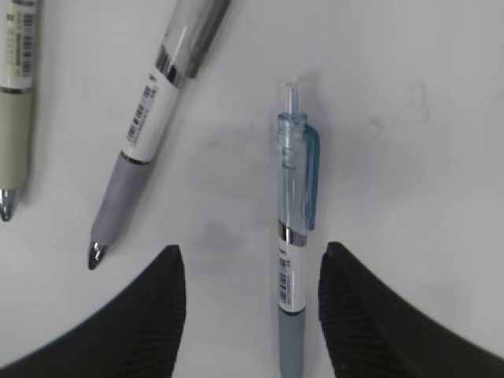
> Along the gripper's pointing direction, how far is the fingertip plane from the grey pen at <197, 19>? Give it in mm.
I'd say 38 millimeters.
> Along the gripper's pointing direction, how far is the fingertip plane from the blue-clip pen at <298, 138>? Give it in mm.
I'd say 34 millimeters.
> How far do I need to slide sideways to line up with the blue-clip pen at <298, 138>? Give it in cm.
Looks like 1.8 centimeters to the right.
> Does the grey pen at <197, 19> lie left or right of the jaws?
For the grey pen at <197, 19>, it's left.
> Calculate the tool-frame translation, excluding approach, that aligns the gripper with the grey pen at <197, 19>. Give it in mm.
Move the gripper 16 millimeters to the left and 67 millimeters up.
